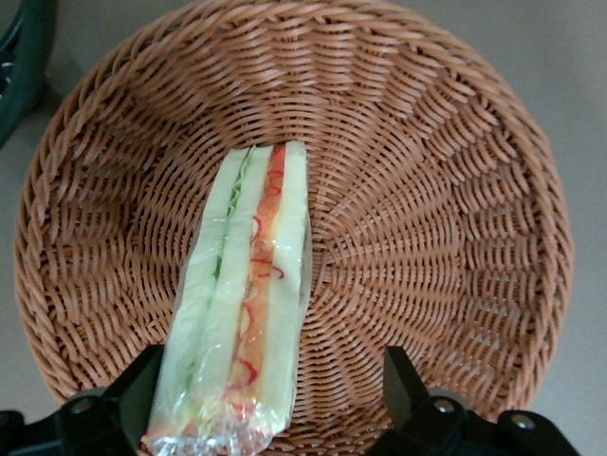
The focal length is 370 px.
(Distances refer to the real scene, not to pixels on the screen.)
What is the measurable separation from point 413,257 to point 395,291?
24 millimetres

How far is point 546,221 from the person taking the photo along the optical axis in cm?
19.1

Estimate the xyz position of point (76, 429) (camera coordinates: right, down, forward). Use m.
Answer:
(-0.060, 0.051, 0.095)

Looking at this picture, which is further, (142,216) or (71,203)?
(142,216)

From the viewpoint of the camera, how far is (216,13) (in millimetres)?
174

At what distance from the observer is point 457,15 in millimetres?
229

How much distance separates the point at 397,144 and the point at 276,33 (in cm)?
9.4

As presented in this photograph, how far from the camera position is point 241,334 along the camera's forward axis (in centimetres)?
13.8

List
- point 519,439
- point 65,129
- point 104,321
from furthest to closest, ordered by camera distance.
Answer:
point 104,321 > point 65,129 > point 519,439

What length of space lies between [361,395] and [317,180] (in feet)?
0.48

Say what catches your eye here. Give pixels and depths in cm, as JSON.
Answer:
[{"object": "sandwich", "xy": [248, 304], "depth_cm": 14.6}]

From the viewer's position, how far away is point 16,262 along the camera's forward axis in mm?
190

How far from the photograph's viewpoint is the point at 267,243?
164 millimetres

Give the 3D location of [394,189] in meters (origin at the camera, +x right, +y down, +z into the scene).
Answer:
(0.054, -0.027, 0.227)

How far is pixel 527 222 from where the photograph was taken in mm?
201

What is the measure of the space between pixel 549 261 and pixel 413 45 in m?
0.13

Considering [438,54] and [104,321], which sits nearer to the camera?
[438,54]

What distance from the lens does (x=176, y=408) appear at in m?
0.12
